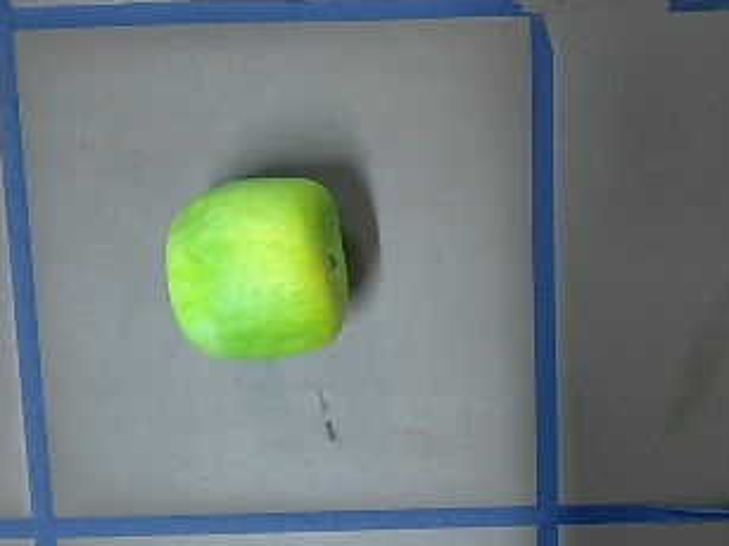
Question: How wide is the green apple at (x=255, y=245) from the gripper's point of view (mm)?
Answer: 72 mm

